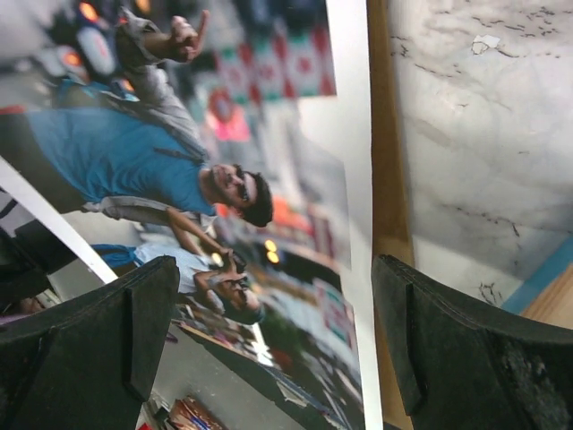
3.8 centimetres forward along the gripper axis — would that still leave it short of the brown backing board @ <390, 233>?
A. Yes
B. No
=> B. No
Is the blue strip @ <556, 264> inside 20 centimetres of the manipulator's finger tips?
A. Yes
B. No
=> A. Yes
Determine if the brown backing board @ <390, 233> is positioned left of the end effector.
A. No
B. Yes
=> A. No
